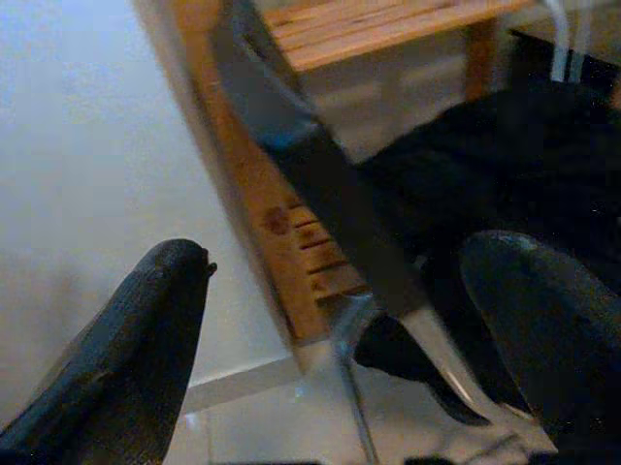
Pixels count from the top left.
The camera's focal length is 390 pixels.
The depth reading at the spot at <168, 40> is 480 mm.
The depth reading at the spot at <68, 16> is 391 mm.
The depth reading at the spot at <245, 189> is 622 mm.
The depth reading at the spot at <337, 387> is 812 mm.
